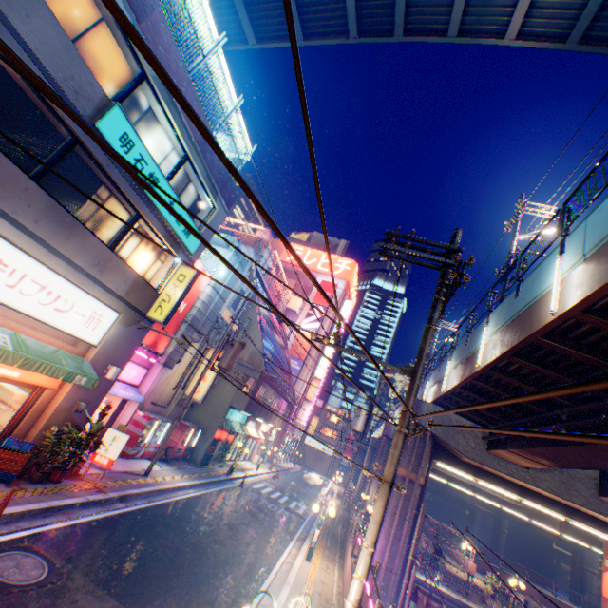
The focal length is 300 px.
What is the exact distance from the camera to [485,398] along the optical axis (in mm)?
14742

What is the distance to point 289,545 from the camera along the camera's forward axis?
46.1 ft

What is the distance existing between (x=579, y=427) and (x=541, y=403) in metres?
2.10

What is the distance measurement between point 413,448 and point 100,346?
1720 cm

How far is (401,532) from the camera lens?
16.8 meters

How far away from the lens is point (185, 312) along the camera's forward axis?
16.4 m

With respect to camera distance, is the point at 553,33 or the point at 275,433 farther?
the point at 275,433

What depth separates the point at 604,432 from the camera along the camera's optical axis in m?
9.59

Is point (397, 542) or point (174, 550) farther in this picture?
point (397, 542)

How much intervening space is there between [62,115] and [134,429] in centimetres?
1362

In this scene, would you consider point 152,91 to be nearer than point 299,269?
Yes

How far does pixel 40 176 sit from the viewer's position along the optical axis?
7.34 meters

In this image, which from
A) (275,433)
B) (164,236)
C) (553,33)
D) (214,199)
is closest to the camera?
(164,236)

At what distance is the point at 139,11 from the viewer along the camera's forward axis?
809 centimetres

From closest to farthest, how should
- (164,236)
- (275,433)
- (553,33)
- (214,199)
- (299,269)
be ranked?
(164,236) < (214,199) < (553,33) < (275,433) < (299,269)

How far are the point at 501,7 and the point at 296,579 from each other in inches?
1008

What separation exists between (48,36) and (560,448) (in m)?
20.0

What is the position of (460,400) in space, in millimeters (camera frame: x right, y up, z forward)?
(8410, -5189, 16359)

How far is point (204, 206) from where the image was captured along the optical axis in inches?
544

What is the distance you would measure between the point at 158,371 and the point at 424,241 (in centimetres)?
1492

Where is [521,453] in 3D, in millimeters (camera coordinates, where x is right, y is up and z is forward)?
(10666, -7352, 14938)

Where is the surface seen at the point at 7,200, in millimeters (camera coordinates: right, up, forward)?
(-6664, 2314, 6824)

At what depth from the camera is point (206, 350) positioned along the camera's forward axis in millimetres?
19906
